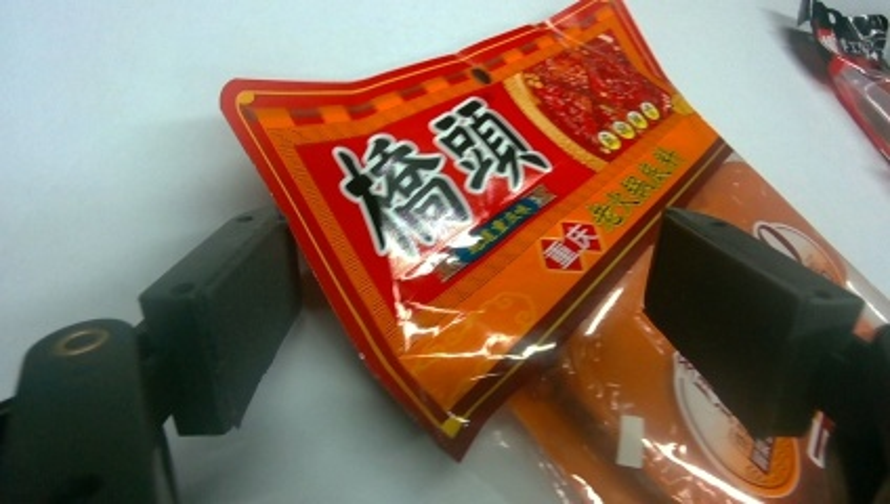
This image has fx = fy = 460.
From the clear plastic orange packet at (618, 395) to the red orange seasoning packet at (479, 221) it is 53 mm.
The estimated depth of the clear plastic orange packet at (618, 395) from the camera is 101 mm.
